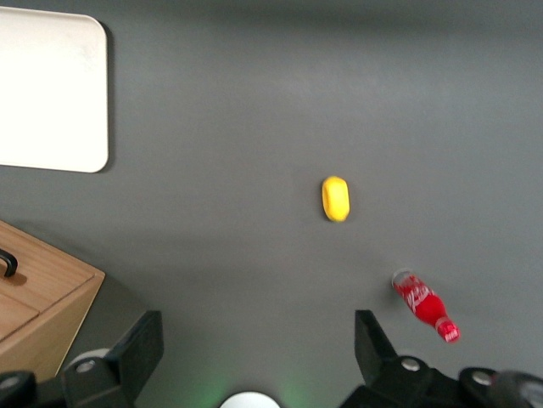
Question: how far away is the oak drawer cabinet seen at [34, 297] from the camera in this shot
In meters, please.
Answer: ~0.498 metres.

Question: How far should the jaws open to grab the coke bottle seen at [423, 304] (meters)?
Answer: ~0.052 metres.

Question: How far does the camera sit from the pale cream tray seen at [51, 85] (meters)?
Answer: ~0.576 metres.

